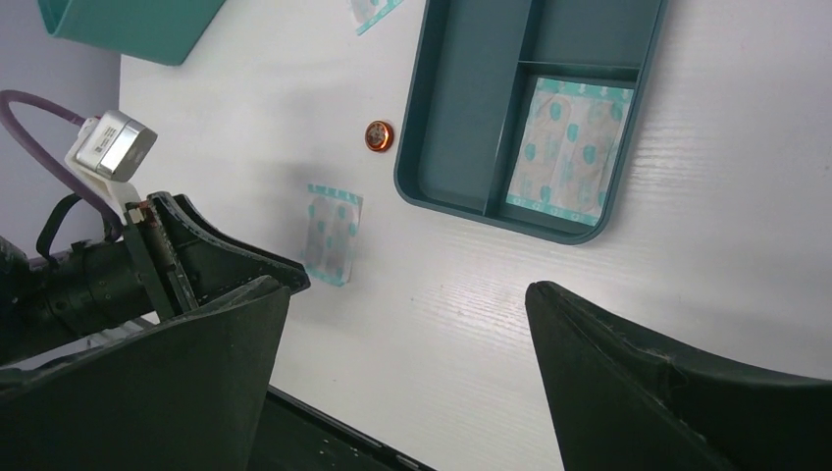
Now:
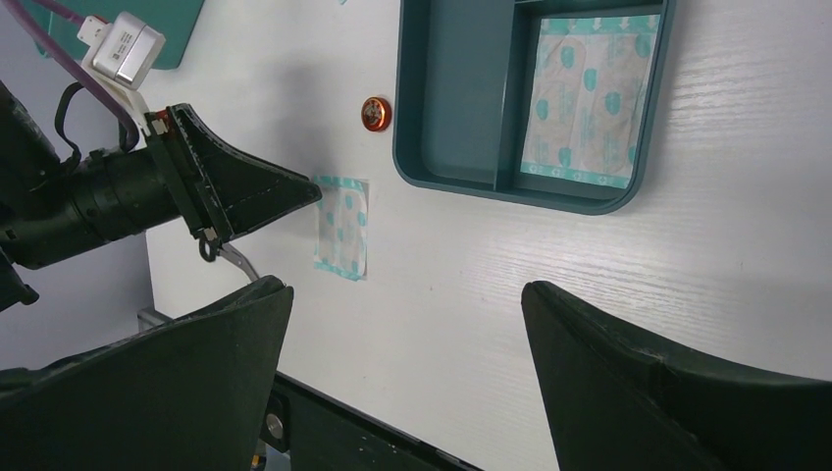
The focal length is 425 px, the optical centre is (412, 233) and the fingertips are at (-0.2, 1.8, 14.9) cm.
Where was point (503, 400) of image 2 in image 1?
[469, 407]
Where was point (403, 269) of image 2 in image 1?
[387, 279]
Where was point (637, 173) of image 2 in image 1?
[605, 213]
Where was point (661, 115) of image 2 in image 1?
[627, 168]
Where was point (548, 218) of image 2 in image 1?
[526, 245]
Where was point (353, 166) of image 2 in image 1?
[351, 180]
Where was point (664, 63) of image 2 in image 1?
[634, 127]
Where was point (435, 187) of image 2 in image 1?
[428, 207]
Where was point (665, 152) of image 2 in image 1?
[626, 200]
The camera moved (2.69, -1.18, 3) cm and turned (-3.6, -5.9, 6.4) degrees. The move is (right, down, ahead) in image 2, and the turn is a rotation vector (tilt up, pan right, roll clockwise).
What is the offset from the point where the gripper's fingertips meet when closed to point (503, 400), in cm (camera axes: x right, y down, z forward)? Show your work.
Same point in image 1: (469, 407)
Lens distortion: small
Corrected for the turn = (469, 407) rotated by (3.6, 5.9, -6.4) degrees = (530, 370)
Disparity in y = 370 - 400 = -30 px
Pixels from centre = 370 - 233 = 137 px
Depth = (focal length × move down - pixels from centre × move ahead) / disparity = (425 × (-1.18) - 137 × 3) / (-30) = (-501.5 - 411) / (-30) = -912.5 / (-30) = 30.4 cm
Right of the camera ≈ 6.6 cm
Down from the camera ≈ 12.1 cm
From the fingertips = (right, down, depth) - fingertips = (6.6, 12.1, 30.4) - (-0.2, 1.8, 14.9) = (6.8, 10.3, 15.5) cm
Between the fingers? no
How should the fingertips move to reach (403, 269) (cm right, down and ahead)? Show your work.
Same point in image 1: (387, 279)
Lens distortion: small
Corrected for the turn = (387, 279) rotated by (3.6, 5.9, -6.4) degrees = (435, 252)
Disparity in x = 435 - 403 = 32 px
Pixels from centre = 435 - 412 = 23 px
Depth = (focal length × move right - pixels from centre × move ahead) / disparity = (425 × 2.69 - 23 × 3) / 32 = (1143.25 - 69) / 32 = 1074.25 / 32 = 33.6 cm
Right of the camera = (x - centre x) × depth / focal length = (403 - 412) × 33.6 / 425 = -0.7 cm
Down from the camera = (y - centre y) × depth / focal length = (269 - 233) × 33.6 / 425 = 2.8 cm
From the fingertips = (right, down, depth) - fingertips = (-0.7, 2.8, 33.6) - (-0.2, 1.8, 14.9) = (-0.5, 1.0, 18.7) cm
Between the fingers? no
